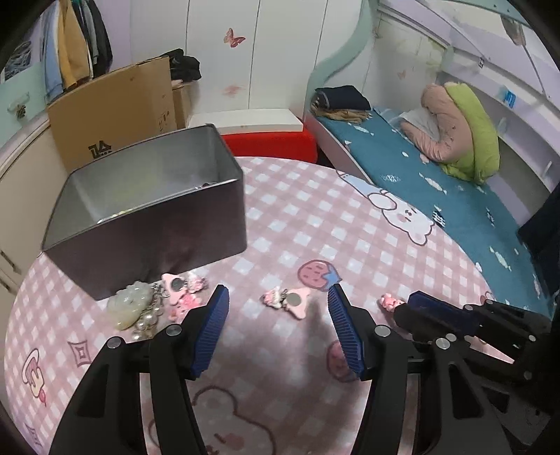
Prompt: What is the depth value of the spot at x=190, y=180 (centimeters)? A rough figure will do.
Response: 20 centimeters.

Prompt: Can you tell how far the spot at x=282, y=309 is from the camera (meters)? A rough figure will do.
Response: Maybe 0.14 meters.

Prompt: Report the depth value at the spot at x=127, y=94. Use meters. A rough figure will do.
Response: It's 0.43 meters away.

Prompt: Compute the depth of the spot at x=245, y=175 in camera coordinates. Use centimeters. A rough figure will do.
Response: It's roughly 23 centimeters from the lens.

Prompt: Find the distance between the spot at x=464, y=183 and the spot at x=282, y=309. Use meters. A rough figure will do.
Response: Around 1.42 meters, point to point.

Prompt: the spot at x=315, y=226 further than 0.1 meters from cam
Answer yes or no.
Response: yes

